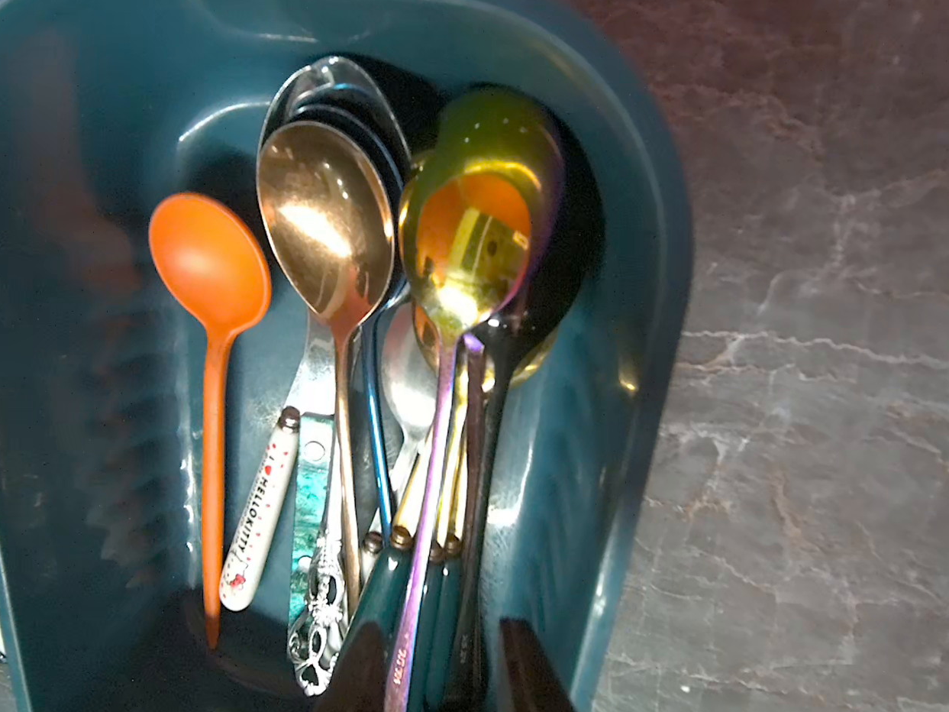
(1) If the gold spoon at (469, 244) were pushed straight away from the orange spoon at (206, 263), which way would it move from the camera's view, left or right?
Solution: Right.
(2) If I crop a thin strip at a time from the right side, which of the gold spoon at (469, 244) or the copper spoon at (325, 215) stays in the picture longer?
Solution: The copper spoon.
(3) Sliding the orange spoon at (206, 263) straight sideways out of the frame, which way is the longer trip, right or left?
Solution: Right.
